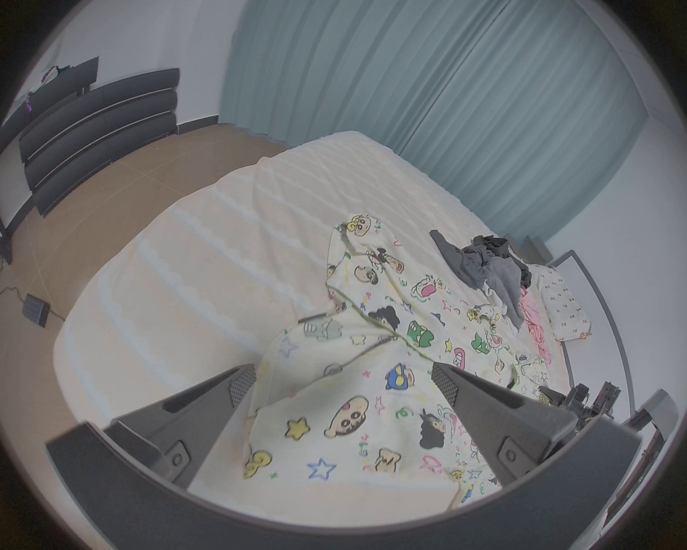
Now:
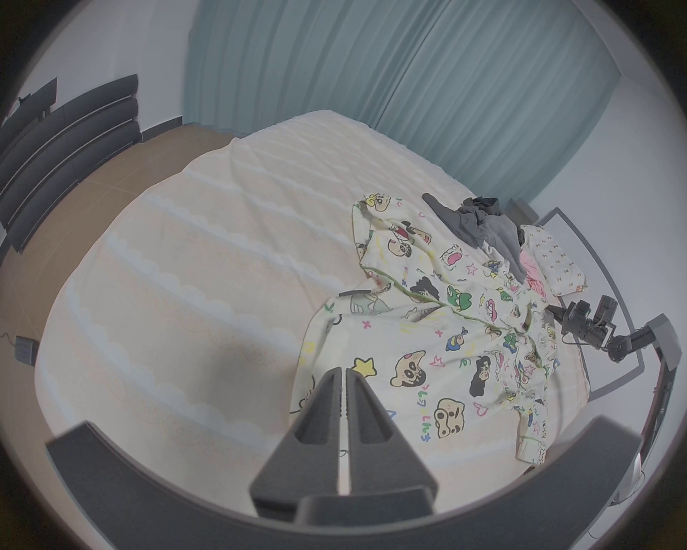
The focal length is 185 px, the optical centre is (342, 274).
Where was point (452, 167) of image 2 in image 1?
[472, 199]
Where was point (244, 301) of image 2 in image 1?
[246, 319]
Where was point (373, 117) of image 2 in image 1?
[400, 142]
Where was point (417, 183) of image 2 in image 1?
[427, 218]
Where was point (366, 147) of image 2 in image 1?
[385, 176]
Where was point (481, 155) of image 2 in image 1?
[502, 189]
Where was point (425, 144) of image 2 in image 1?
[447, 173]
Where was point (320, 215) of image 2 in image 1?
[323, 249]
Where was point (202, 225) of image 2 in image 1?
[222, 248]
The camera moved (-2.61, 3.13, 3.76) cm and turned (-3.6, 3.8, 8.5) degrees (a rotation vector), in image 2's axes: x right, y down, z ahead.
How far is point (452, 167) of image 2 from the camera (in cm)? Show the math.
Same point in image 1: (472, 199)
Lens distortion: too large to triangulate
Depth by eye ≈ 125.3 cm
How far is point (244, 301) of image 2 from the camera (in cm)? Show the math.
Same point in image 1: (246, 319)
Lens distortion: too large to triangulate
Depth by eye ≈ 15.0 cm
